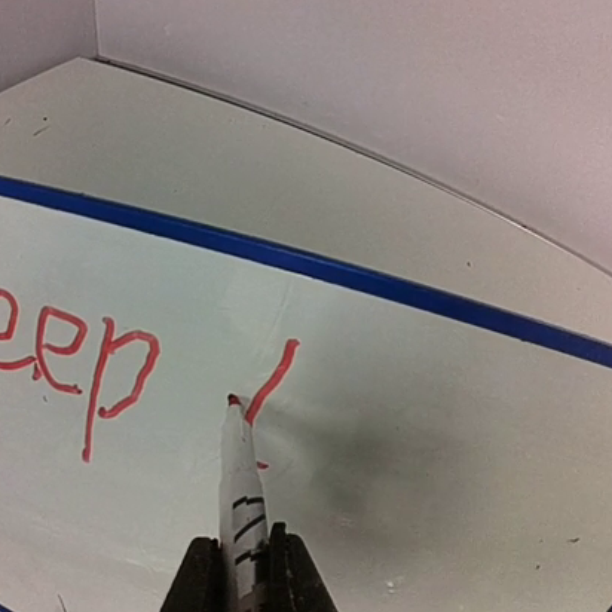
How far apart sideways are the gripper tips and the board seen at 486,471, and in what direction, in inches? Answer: 2.7 to the right
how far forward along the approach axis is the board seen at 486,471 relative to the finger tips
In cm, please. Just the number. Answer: 3.4
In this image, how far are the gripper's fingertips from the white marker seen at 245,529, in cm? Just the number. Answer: 0.7
